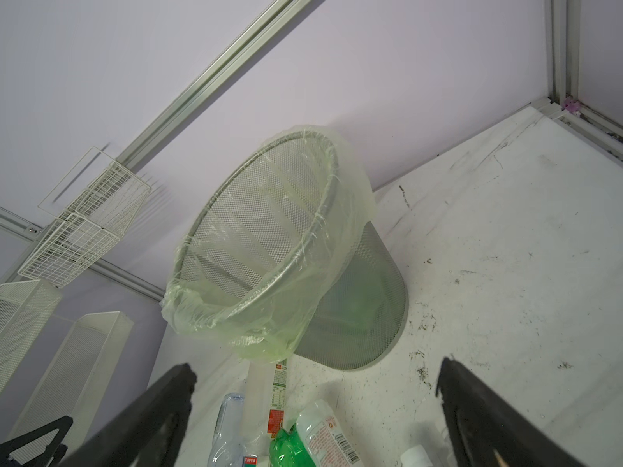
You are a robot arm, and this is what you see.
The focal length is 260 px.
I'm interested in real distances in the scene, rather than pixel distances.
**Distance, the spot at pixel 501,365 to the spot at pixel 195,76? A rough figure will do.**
0.63 meters

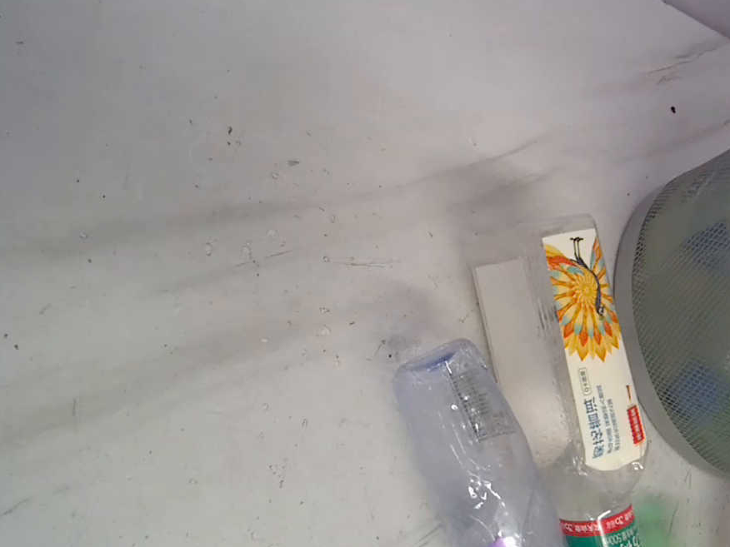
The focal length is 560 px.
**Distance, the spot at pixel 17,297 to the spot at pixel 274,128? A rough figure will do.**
0.15 meters

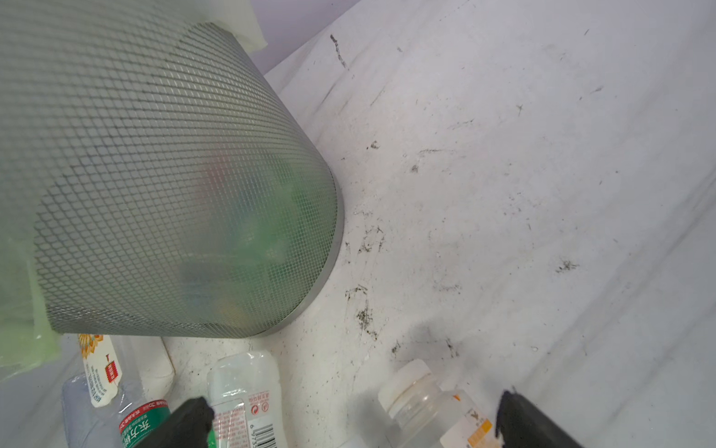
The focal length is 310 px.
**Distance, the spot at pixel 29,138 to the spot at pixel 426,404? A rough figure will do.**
0.21 meters

